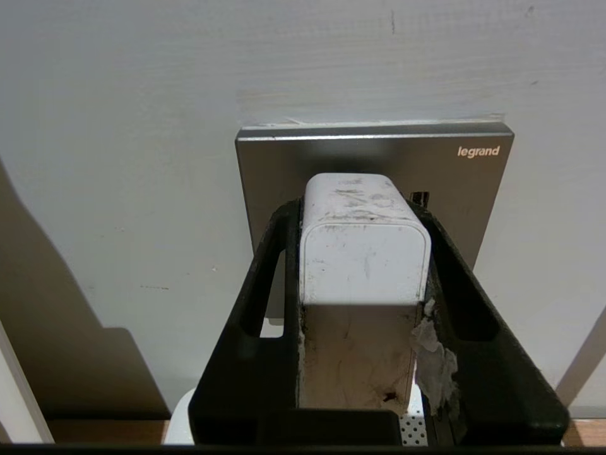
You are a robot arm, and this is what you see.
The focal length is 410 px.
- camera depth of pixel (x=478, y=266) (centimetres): 17
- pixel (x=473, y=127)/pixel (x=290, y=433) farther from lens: pixel (x=473, y=127)
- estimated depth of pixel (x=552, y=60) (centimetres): 12
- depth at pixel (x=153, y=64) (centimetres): 12
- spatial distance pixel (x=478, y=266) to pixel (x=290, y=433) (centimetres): 13
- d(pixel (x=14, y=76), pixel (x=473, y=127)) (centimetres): 14
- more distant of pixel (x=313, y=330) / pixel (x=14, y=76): pixel (x=14, y=76)
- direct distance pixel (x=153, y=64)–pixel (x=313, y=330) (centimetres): 9
